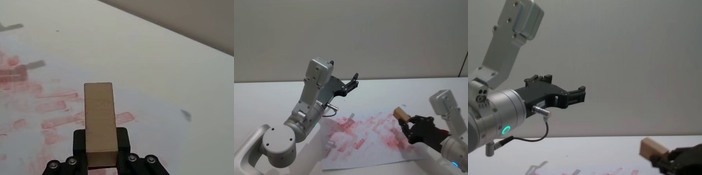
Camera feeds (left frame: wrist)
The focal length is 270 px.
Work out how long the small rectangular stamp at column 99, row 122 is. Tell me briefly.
2.1in end to end.
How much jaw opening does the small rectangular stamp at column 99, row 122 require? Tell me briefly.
Just about 0.7in.
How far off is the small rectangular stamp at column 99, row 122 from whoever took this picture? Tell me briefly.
Maybe 6.4in.
